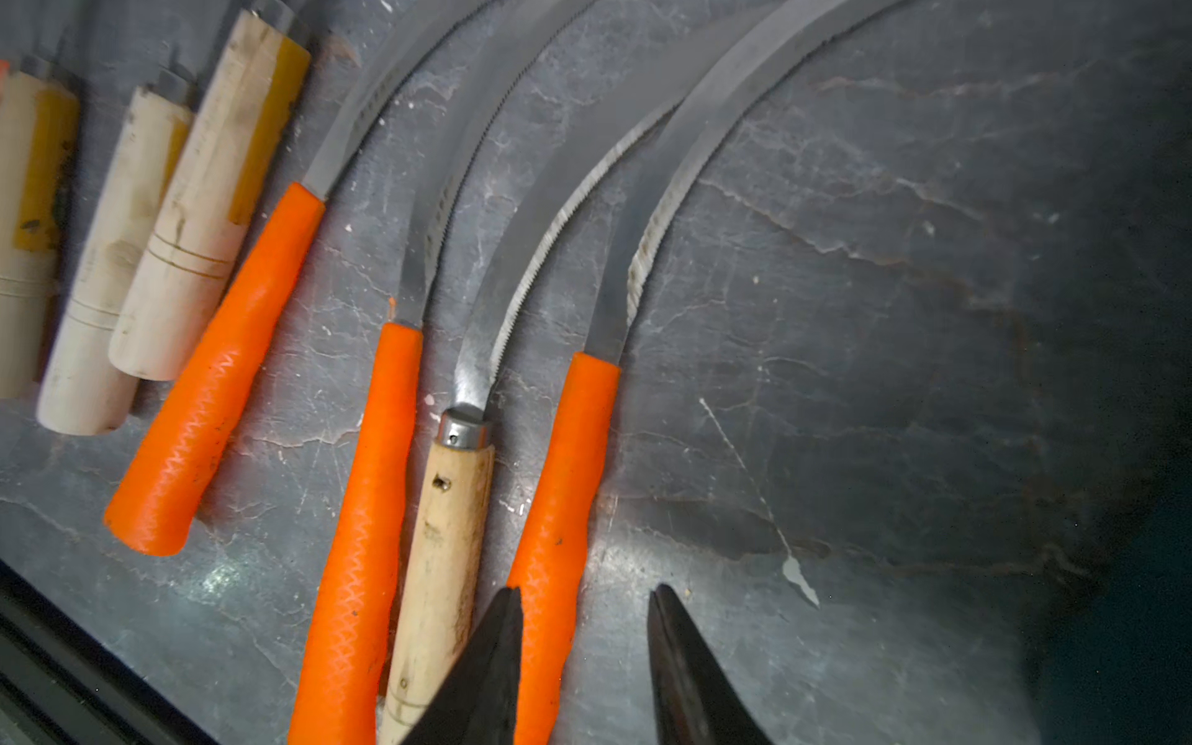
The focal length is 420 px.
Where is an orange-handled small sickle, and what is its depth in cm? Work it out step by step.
Location: (552, 549)
Edge pixels: (519, 543), (586, 555)
Size in the image = sqrt((586 - 519)^2 + (555 - 543)^2) = 68 px
Actual size: about 2.2 cm
Depth = focal length * actual size / size in the image = 420 * 2.2 / 68 = 13.6 cm
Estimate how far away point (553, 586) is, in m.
0.130
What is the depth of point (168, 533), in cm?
16.1
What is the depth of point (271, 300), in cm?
15.3
